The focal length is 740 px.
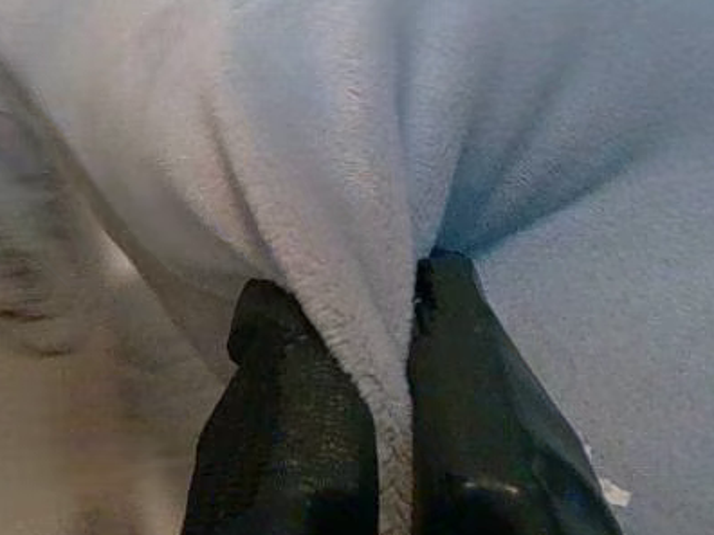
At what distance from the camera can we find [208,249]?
0.091 m

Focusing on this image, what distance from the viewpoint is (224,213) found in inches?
3.30

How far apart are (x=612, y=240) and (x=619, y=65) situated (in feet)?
0.086

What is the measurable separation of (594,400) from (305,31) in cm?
5.8

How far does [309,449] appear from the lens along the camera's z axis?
6.4 centimetres

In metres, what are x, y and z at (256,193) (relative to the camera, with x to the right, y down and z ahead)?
(-0.011, -0.008, 0.078)

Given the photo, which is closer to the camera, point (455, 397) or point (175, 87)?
point (455, 397)

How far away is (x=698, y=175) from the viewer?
4.46 inches

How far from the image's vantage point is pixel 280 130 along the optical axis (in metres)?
0.081

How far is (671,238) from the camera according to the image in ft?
0.357

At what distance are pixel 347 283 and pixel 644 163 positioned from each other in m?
0.062

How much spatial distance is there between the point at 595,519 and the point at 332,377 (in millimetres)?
25

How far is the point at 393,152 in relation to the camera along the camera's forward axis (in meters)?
0.082

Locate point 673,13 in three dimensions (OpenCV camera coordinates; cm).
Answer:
(5.0, -4.1, 11.9)

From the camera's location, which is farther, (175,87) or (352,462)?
(175,87)

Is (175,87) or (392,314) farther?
(175,87)

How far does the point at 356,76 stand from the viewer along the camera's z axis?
0.083m

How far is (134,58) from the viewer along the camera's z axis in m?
0.111

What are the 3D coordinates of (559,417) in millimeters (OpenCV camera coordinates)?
(19, 14, 71)

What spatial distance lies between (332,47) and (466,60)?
20 millimetres
